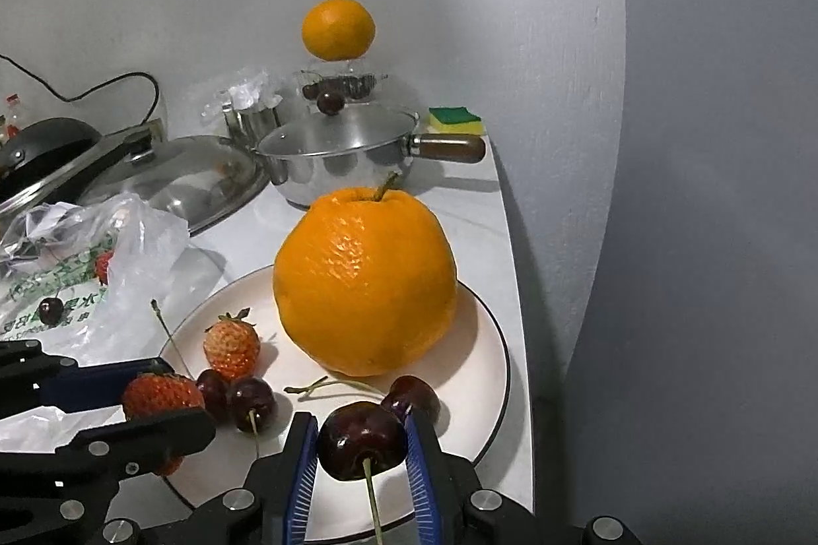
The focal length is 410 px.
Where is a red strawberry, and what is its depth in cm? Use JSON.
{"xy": [232, 341], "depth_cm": 21.3}
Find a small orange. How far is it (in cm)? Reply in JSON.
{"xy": [338, 28], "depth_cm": 40.9}
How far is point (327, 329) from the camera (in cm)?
17.5
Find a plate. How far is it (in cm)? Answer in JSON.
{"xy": [466, 368], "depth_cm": 20.6}
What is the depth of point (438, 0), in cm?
47.1
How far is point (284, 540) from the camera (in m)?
0.070
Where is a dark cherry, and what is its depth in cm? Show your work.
Position in the image: (407, 392)
Edges: (392, 384), (437, 420)
Span in the image = √((437 - 392)² + (420 - 384)²) = 58 px
True span ≈ 2.6 cm
Distance from the camera = focal length · true span / span in the image = 410 · 2.6 / 58 = 18.4 cm
